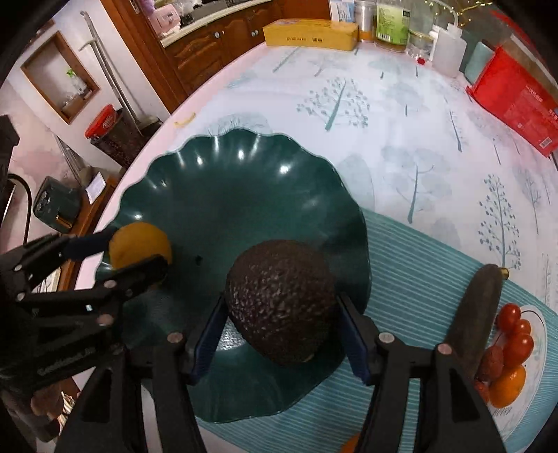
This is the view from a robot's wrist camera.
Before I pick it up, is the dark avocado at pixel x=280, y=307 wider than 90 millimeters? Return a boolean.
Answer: False
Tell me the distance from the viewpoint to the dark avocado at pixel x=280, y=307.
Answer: 8.5 centimeters
